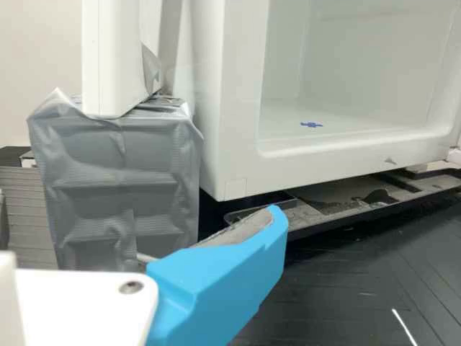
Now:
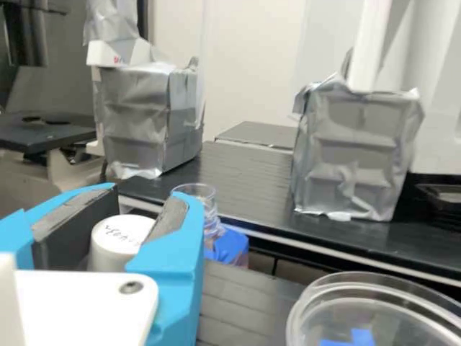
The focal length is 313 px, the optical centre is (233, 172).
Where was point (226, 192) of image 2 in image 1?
out of view
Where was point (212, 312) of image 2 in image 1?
out of view
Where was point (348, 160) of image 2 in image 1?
[117, 210]
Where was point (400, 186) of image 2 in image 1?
[195, 230]
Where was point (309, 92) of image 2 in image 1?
[31, 119]
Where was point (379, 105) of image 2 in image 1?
[138, 132]
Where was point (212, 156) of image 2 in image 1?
out of view
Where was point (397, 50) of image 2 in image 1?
[184, 43]
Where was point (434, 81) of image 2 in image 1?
[218, 87]
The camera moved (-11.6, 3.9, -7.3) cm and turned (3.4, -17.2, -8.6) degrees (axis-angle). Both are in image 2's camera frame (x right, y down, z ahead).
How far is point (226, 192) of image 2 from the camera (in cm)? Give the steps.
In image 1: out of view, so can't triangulate
Depth by eye ≈ 33.1 cm
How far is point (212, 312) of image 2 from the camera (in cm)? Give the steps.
In image 1: out of view, so can't triangulate
Depth by eye ≈ 17.6 cm
